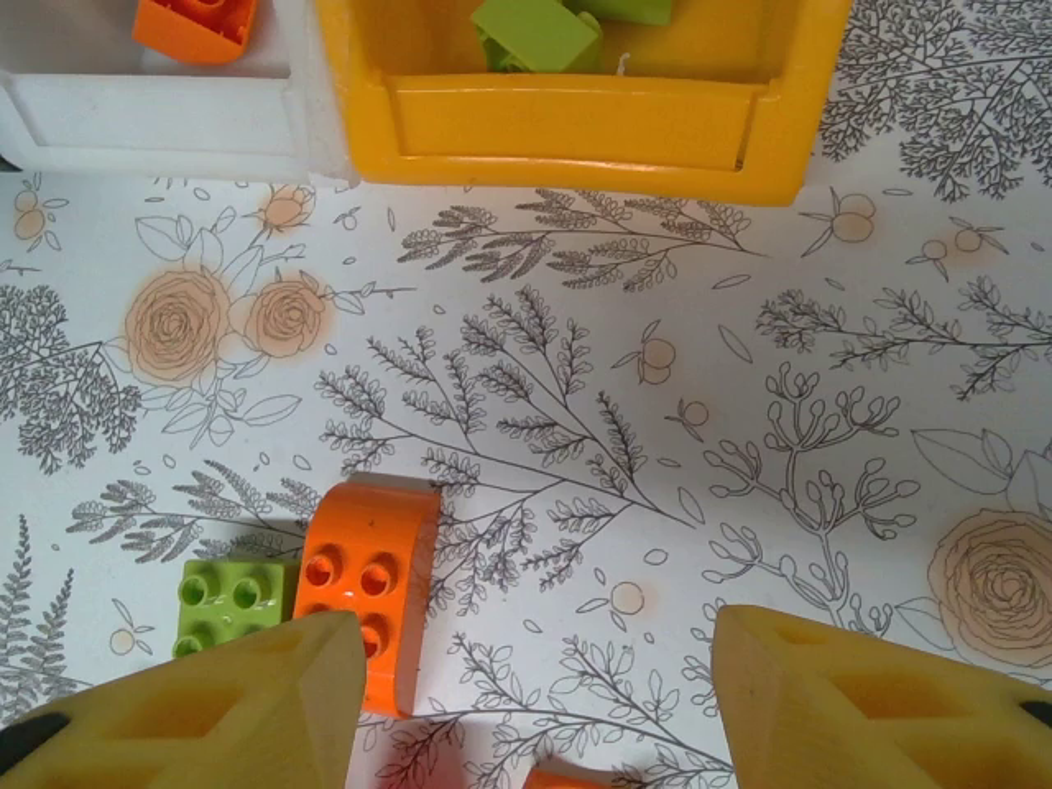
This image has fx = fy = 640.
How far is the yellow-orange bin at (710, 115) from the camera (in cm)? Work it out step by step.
Real span ≈ 11.8 cm
Edges: (341, 102), (822, 102)
Apparent span = 822 - 341 = 481 px
Depth = focal length · real span / apparent span = 640 · 11.8 / 481 = 15.7 cm
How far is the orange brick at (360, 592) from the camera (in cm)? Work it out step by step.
Real span ≈ 3.5 cm
Edges: (298, 584), (426, 601)
Apparent span = √((426 - 298)² + (601 - 584)²) = 129 px
Depth = focal length · real span / apparent span = 640 · 3.5 / 129 = 17.4 cm
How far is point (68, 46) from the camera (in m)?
0.203
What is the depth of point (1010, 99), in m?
0.181
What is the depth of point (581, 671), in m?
0.176
